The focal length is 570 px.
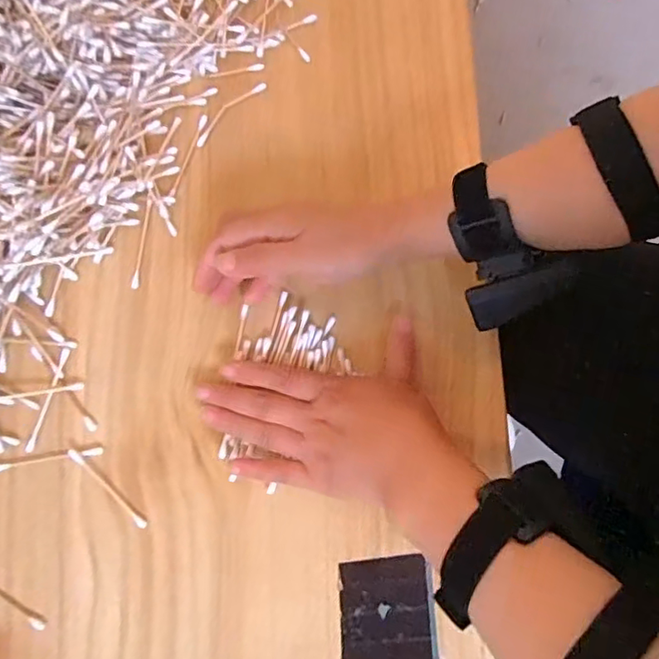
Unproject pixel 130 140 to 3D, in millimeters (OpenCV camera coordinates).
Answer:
(-139, -138, 430)

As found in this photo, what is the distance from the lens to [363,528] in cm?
38.4

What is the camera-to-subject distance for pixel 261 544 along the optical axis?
391 millimetres

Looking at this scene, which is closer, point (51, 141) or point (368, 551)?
point (368, 551)

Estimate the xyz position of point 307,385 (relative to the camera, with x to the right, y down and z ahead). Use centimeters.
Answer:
(-1.1, 3.6, 38.4)

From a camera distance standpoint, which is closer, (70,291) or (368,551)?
(368,551)

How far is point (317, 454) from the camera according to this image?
1.199ft

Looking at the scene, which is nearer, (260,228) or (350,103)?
(260,228)

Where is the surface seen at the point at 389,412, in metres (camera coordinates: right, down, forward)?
(0.038, 0.049, 0.339)

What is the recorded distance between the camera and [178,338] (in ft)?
1.40

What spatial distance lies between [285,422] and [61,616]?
192 mm

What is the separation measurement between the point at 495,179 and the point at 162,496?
299 millimetres

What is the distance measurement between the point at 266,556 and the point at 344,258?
201mm

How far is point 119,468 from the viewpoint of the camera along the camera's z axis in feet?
1.36

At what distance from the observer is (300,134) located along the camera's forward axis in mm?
436

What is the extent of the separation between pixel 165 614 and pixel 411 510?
190 millimetres

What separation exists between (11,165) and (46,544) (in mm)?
252

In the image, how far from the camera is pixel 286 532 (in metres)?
0.39

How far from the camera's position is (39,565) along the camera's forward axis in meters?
0.42

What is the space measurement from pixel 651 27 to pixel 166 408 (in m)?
1.07

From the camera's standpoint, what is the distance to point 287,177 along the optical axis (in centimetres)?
43.0
